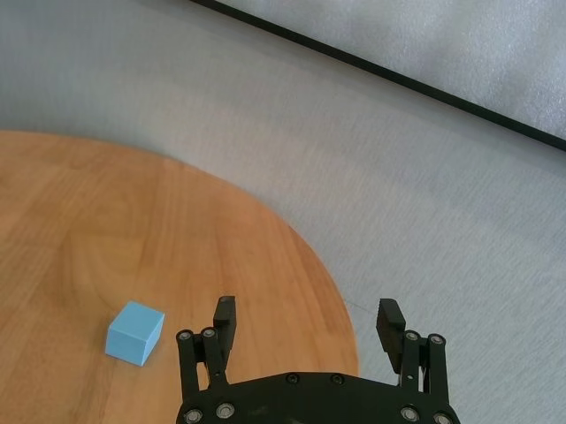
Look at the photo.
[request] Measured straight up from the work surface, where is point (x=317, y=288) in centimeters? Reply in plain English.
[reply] It's 0.0 cm up.
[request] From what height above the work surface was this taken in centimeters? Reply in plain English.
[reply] The camera is at 25.3 cm.
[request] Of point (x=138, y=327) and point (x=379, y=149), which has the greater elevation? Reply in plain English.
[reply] It's point (x=379, y=149).
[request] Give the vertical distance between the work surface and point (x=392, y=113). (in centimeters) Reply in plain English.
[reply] It's 19.8 cm up.
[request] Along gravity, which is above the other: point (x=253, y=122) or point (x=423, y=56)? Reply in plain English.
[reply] Point (x=423, y=56) is higher.
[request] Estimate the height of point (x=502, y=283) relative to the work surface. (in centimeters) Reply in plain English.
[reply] Its height is 3.3 cm.
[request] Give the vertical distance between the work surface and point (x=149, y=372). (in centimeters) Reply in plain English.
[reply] Its height is 0.0 cm.
